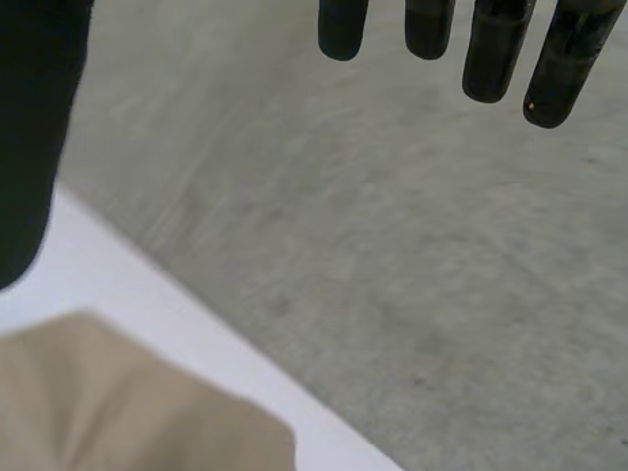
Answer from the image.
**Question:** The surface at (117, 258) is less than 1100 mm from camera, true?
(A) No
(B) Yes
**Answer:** B

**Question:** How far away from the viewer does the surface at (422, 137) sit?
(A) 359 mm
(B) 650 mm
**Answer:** B

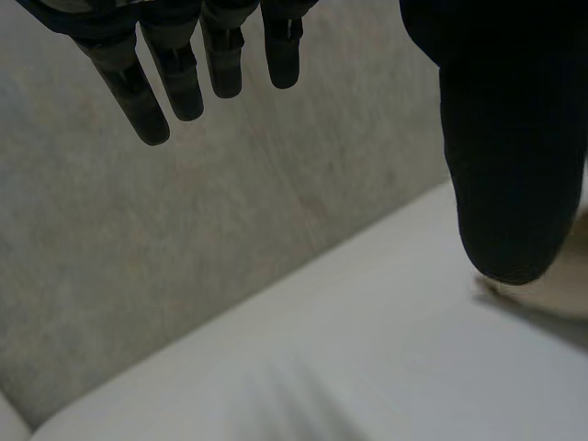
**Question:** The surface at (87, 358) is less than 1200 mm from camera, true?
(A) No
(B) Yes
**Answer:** B

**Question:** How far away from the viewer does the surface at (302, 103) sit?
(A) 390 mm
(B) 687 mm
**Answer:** B

